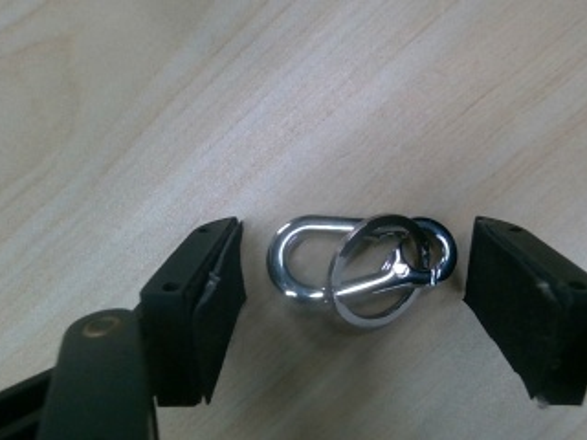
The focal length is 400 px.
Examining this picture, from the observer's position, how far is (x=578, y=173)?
4.31 inches

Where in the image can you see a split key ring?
[378,270]

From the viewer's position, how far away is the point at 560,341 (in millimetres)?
63

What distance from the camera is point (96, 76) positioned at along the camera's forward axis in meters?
0.11

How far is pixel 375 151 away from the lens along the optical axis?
11.0cm

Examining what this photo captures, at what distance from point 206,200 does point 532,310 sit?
0.08 metres

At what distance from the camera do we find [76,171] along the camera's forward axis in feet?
0.36

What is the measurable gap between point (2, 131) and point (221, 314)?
84 mm

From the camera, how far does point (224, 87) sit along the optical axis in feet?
0.37

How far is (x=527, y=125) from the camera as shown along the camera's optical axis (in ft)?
0.36

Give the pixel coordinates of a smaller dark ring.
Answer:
(433, 246)

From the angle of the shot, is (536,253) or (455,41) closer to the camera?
(536,253)

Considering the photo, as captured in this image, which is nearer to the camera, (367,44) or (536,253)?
(536,253)

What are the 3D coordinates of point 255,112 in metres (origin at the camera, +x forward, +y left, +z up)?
(0.111, 0.010, 0.030)

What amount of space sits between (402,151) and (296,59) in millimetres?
39

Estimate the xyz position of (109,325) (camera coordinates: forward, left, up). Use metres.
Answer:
(0.066, 0.030, -0.017)

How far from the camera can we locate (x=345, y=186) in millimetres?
110

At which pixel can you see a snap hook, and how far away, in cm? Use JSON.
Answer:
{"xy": [310, 259], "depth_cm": 10.9}

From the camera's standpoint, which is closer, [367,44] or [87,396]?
[87,396]
